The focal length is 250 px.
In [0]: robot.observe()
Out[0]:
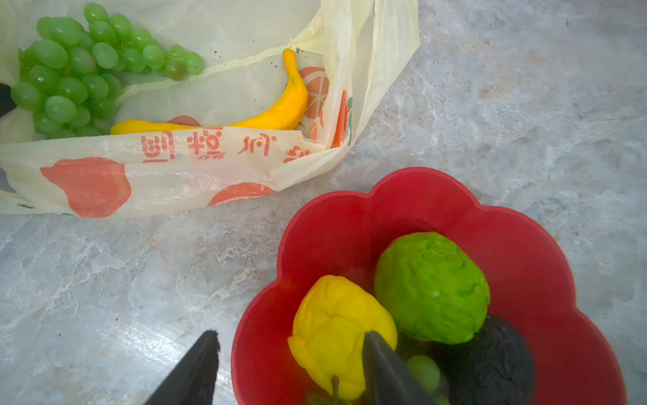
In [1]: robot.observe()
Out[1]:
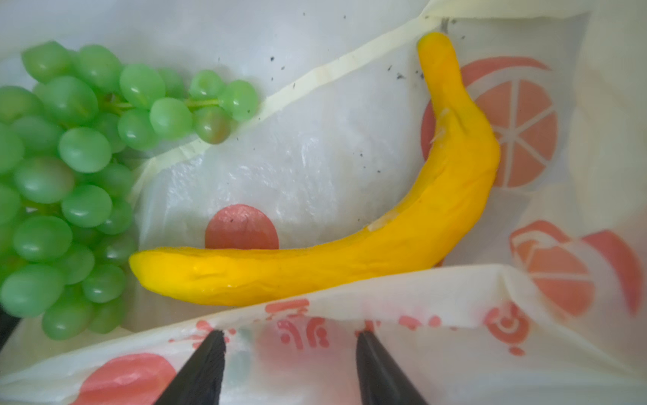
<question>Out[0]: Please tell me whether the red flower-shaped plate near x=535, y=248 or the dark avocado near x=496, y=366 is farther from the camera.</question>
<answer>The red flower-shaped plate.</answer>
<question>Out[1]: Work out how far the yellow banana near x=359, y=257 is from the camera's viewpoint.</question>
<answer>11.5 centimeters.</answer>
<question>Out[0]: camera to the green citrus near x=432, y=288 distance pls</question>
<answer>16.9 centimeters.</answer>
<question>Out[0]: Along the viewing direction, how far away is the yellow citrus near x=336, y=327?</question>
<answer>15.8 centimeters.</answer>
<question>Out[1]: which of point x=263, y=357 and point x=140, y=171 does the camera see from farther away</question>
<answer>Point x=140, y=171.</answer>
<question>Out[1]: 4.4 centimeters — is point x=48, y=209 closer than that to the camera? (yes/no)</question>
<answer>No.</answer>
